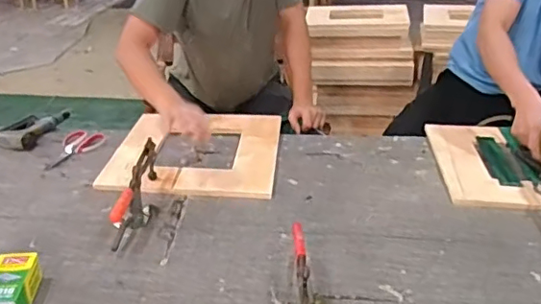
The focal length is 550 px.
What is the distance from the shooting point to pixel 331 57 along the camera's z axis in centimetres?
221.2

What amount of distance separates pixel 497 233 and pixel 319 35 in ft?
4.532

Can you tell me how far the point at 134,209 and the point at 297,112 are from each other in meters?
0.635

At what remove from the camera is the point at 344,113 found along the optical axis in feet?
7.497

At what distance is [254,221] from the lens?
1109mm

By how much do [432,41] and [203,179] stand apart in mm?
1300

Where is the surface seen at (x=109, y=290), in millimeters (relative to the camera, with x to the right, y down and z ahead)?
(-270, 231, 918)

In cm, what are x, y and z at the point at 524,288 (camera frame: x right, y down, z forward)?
(41.6, 22.4, 92.3)

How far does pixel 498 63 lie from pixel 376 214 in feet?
1.765

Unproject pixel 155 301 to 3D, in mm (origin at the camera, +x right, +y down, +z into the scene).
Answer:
(-188, 244, 897)

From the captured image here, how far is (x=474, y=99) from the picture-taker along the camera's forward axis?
1.639 meters

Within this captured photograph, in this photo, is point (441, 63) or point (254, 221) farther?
point (441, 63)

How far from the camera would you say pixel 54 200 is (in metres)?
1.186

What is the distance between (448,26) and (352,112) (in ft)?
1.647

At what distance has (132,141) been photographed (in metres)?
1.414

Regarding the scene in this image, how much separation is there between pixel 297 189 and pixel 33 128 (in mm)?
739

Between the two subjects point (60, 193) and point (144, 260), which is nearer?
point (144, 260)

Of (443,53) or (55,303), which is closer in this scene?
(55,303)

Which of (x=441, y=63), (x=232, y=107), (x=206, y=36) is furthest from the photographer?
(x=441, y=63)

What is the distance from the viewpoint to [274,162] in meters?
1.316

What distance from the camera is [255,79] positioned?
1.703 metres

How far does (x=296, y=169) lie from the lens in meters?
1.347

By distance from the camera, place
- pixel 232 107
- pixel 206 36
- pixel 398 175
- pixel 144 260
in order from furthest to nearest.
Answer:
pixel 232 107 > pixel 206 36 > pixel 398 175 > pixel 144 260
